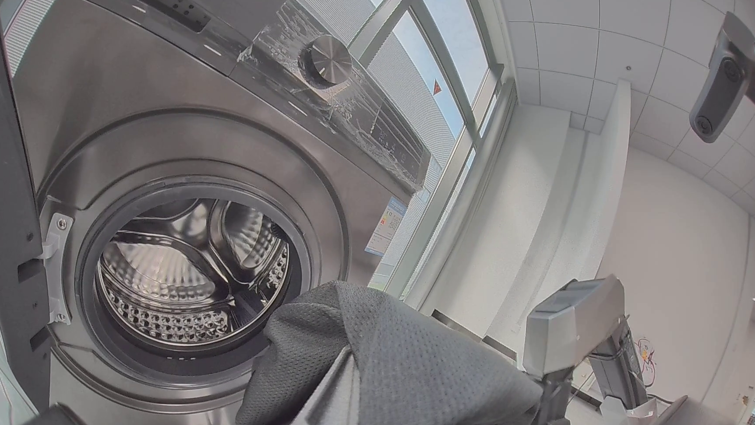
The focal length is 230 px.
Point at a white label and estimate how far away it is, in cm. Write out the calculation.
Location: (383, 234)
Edge pixels: (373, 253), (399, 201)
Apparent size = sqrt((399 - 373)^2 + (253 - 201)^2) = 58 px
Real size ≈ 11.1 cm
Distance = focal length * real size / apparent size = 230 * 11.1 / 58 = 44.0 cm
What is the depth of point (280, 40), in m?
0.183
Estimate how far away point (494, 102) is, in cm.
225.8
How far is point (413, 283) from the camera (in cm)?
229.9
